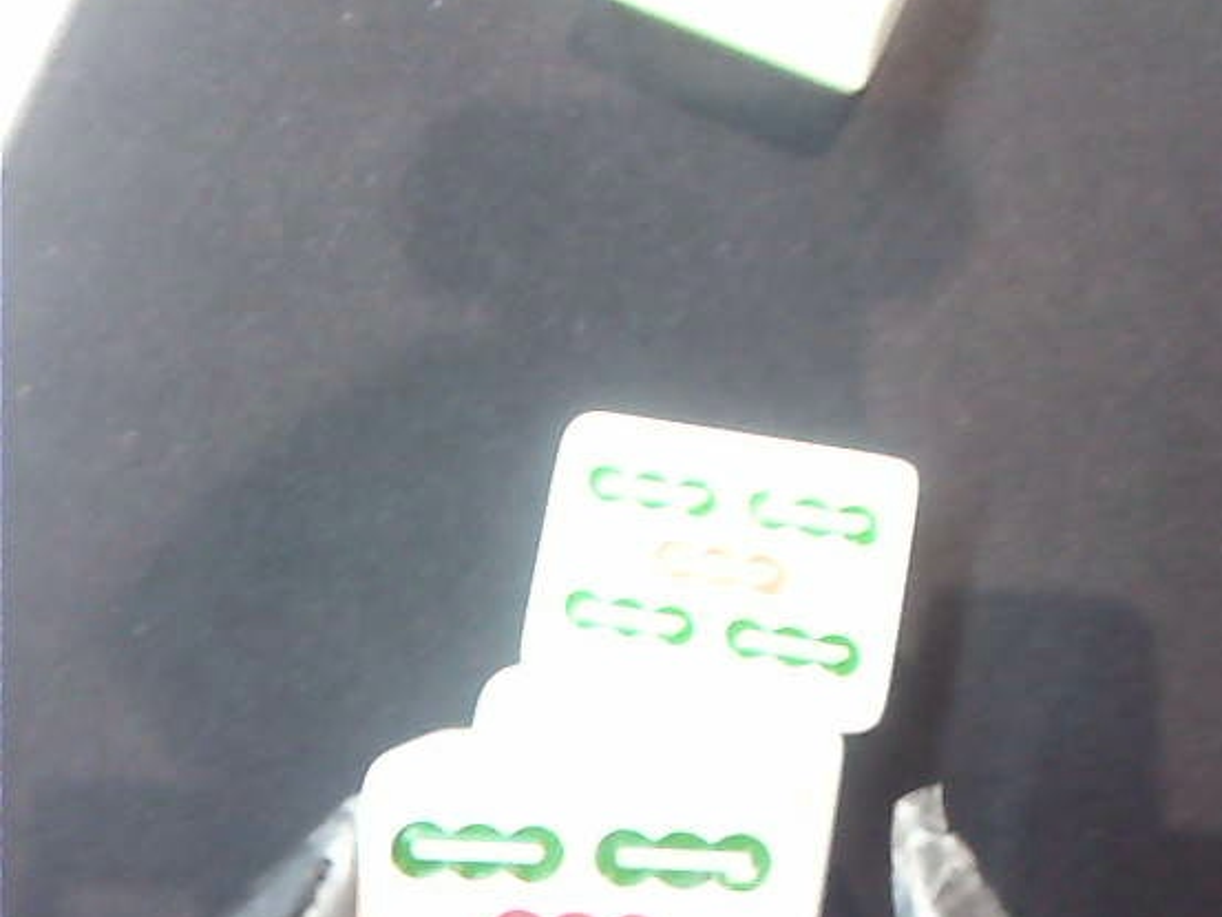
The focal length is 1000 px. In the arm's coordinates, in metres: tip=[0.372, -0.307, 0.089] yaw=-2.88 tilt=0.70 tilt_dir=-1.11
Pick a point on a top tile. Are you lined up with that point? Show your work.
Top tile: at (599, 860)
Where the gripper would land if lowered vertically: (629, 855)
Error right in the picture ≈ -0.003 m
Error up in the picture ≈ -0.001 m
Picture right, in the arm's axes = (cos(yaw), sin(yaw)) = (cos(-2.88), sin(-2.88)) = (-0.966, -0.259)
Picture up, in the arm's axes = (-sin(yaw), cos(yaw)) = (0.259, -0.966)
Move = error right × picture right + error up × picture up = -0.003 × (-0.966, -0.259) + (-0.001) × (0.259, -0.966) = (0.003, 0.002) m
Target = tip + move = (0.372, -0.307) + (0.003, 0.002) = (0.375, -0.305) m
Length of the move = √(0.003² + 0.002²) = 0.004 m
Lined up (within 0.02 m)? 0.004 < 0.02, so yes
